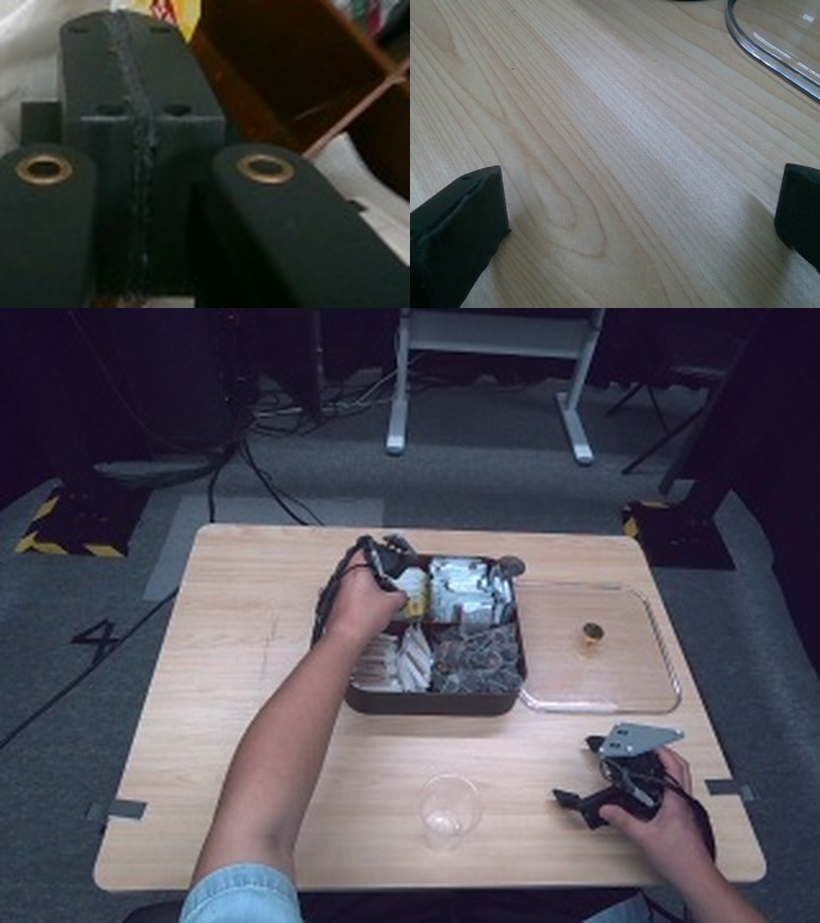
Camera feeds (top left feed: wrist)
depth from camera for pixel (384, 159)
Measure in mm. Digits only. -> 134
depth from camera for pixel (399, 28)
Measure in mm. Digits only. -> 152
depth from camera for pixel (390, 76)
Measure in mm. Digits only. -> 120
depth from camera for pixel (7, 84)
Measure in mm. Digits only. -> 123
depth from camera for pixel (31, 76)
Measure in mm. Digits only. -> 126
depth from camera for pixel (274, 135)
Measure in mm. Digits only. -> 154
